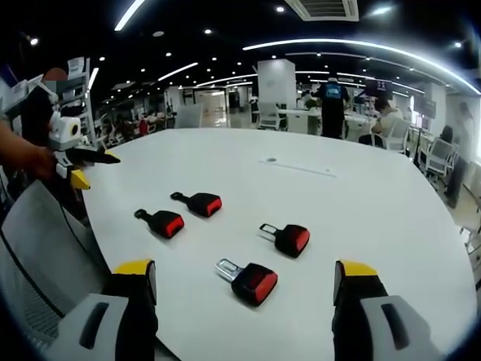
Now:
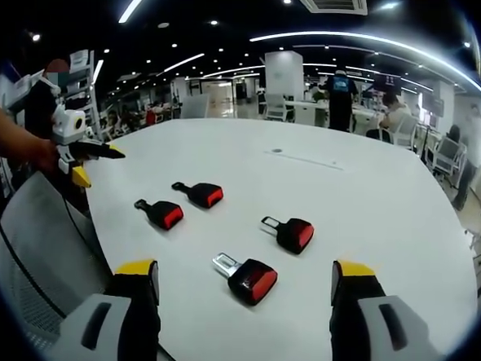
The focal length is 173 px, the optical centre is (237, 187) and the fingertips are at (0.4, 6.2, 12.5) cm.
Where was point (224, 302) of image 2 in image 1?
[227, 305]
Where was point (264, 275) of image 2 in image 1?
[265, 277]
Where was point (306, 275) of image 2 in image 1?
[304, 278]
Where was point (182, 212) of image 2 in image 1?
[182, 221]
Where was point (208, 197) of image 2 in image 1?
[207, 207]
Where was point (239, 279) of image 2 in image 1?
[241, 282]
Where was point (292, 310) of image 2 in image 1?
[292, 309]
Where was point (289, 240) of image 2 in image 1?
[287, 245]
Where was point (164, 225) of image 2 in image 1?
[165, 234]
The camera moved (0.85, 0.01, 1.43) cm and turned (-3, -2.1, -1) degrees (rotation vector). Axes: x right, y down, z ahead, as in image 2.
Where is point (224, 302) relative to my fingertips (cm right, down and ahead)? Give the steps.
Same point in image 1: (227, 305)
Lens distortion: too large to triangulate
Depth by eye: about 18.0 cm
Right of the camera: about -1.6 cm
Down from the camera: about 14.4 cm
Offset = (right, down, depth) - fingertips = (-1.6, 14.4, 18.0) - (0.4, 6.2, 12.5) = (-2.0, 8.2, 5.5) cm
Would closing now pinch that exact spot? no
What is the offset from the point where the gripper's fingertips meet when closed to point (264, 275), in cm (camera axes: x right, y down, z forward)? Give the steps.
Same point in image 1: (265, 277)
Lens distortion: too large to triangulate
Depth by eye: about 18.6 cm
Right of the camera: about 3.2 cm
Down from the camera: about 10.5 cm
Offset = (right, down, depth) - fingertips = (3.2, 10.5, 18.6) - (0.4, 6.2, 12.5) = (2.8, 4.3, 6.1) cm
Would closing now pinch that exact spot? no
